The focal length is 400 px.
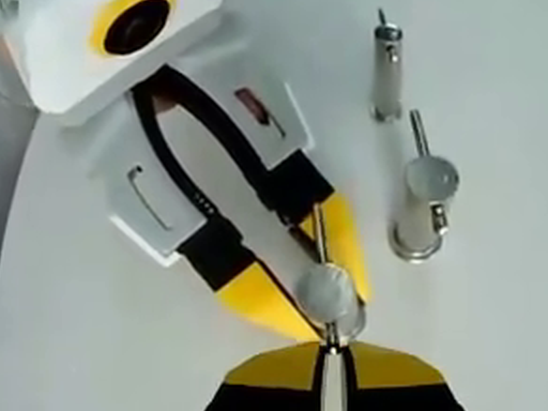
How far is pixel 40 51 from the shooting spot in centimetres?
8.5

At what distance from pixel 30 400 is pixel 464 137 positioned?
305 mm

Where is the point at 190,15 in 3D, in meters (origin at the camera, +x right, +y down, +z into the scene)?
(-0.028, -0.060, 0.116)

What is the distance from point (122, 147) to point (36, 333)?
155 millimetres

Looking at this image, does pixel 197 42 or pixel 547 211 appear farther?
pixel 547 211

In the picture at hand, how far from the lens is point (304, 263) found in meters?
0.196

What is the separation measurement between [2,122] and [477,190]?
0.365m

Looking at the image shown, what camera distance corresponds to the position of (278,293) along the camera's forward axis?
14.8 cm

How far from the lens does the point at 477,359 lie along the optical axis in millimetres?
158

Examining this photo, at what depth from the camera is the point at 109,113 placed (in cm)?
13.9

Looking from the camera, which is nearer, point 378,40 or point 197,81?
point 197,81

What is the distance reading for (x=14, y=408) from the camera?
19.0 cm

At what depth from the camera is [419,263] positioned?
0.184 meters

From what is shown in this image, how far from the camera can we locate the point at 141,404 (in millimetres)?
181

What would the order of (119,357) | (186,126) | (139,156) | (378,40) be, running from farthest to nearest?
(186,126) > (119,357) > (378,40) > (139,156)

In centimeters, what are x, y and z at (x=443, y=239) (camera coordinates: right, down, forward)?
(8.4, 1.8, 18.5)

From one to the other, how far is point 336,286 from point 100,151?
0.318 feet

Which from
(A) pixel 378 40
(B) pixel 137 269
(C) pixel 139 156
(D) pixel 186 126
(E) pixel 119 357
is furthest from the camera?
(D) pixel 186 126

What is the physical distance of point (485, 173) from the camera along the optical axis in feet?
0.638

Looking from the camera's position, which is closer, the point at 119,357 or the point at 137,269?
the point at 119,357

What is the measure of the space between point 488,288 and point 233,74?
15.2cm

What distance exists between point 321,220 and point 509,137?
134 millimetres

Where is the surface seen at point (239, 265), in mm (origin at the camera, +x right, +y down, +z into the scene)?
(-13, 22, 146)
